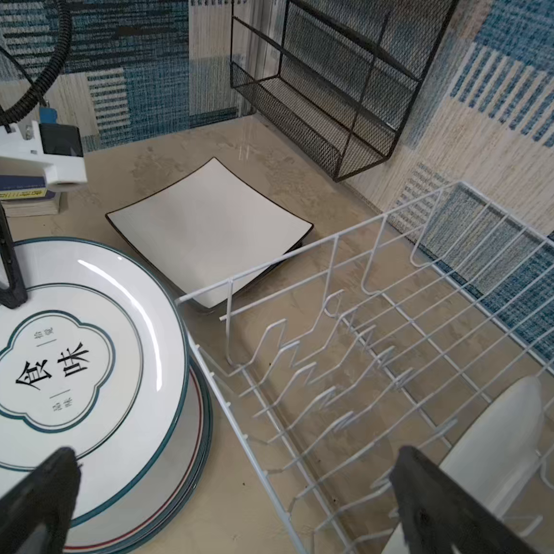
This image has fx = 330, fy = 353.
1. gripper close to the dish rack at <362, 354>: should it move right or left to back off?
left
2. Is 17 inches of forward travel enough to carry the fingertips beyond the point where they line up with the dish rack at <362, 354>?
Yep.
